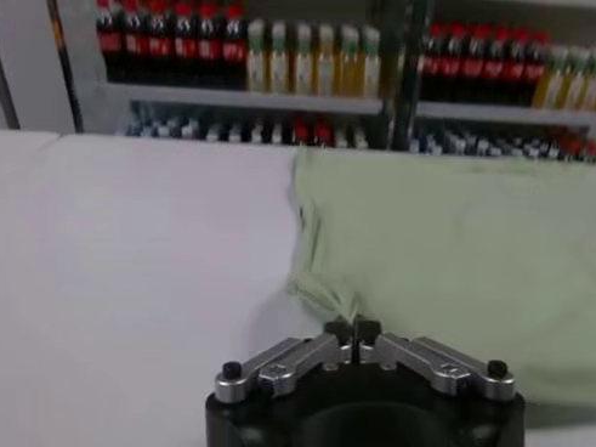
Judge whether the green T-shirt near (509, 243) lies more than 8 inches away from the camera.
yes
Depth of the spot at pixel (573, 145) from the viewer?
~54.2 inches
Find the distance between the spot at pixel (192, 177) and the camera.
~20.4 inches
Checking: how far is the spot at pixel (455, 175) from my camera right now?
~22.2 inches
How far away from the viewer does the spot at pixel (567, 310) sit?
~13.1 inches
